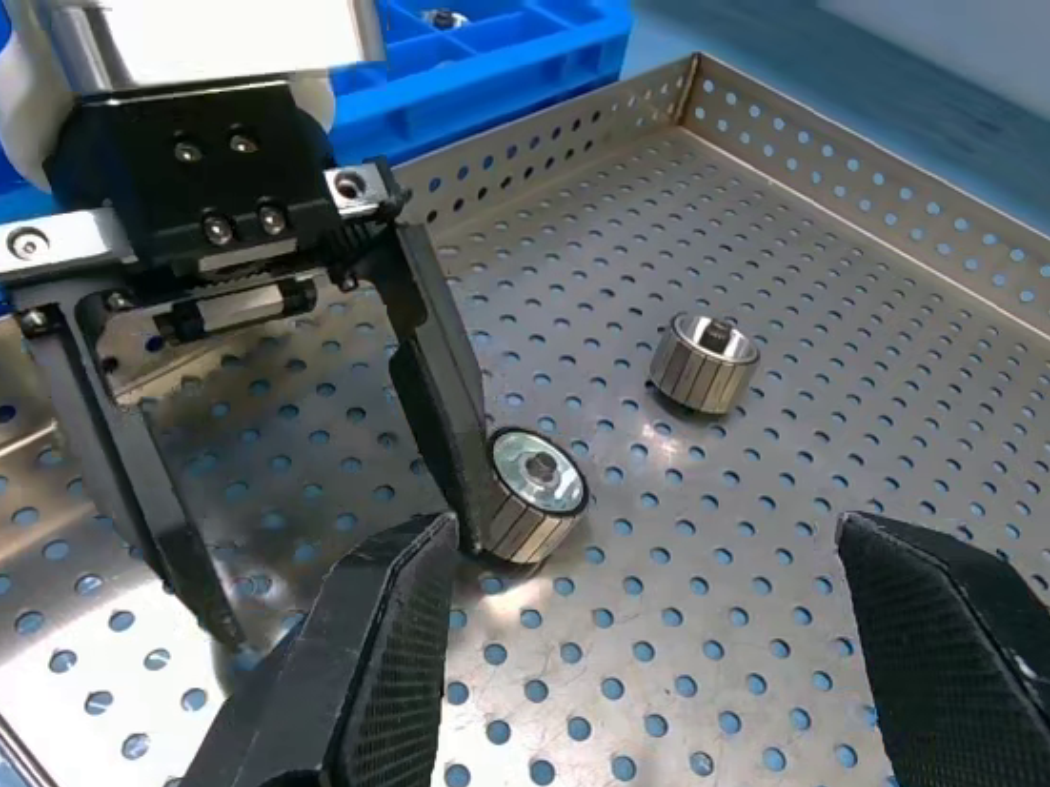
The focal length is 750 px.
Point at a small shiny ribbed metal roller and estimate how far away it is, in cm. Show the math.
Pixel: (704, 363)
Endpoints: (660, 342), (745, 385)
Size in the image = √((745 − 660)² + (385 − 342)²) = 95 px
Actual size ≈ 3.3 cm
Depth = focal length × actual size ÷ size in the image = 750 × 3.3 ÷ 95 = 26.1 cm
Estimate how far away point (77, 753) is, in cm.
16.5
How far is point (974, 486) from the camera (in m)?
0.281
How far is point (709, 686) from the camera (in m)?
0.208
